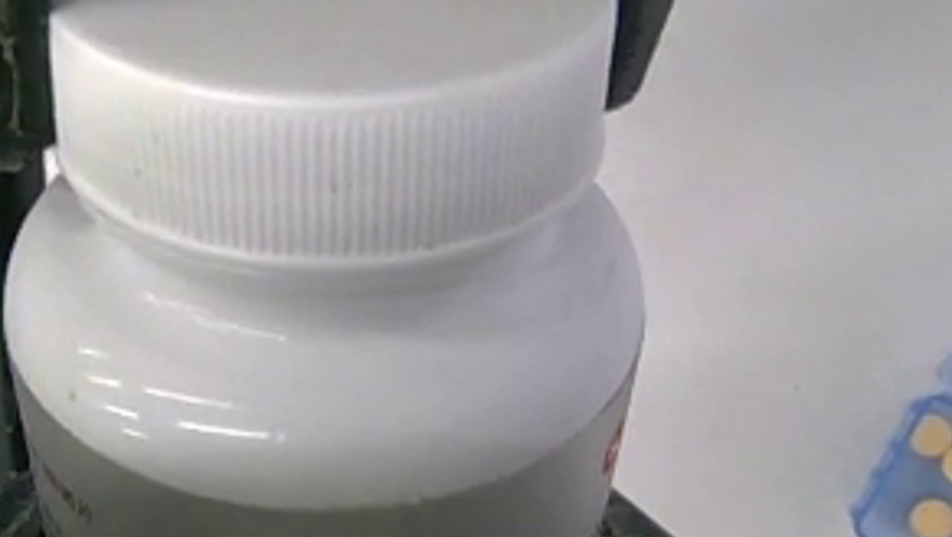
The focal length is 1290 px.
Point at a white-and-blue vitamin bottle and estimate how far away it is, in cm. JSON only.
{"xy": [325, 473], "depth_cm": 8.5}
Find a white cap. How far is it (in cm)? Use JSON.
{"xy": [325, 47], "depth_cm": 7.7}
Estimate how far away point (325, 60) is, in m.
0.076
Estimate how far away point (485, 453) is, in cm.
8.8
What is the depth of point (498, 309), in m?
0.087
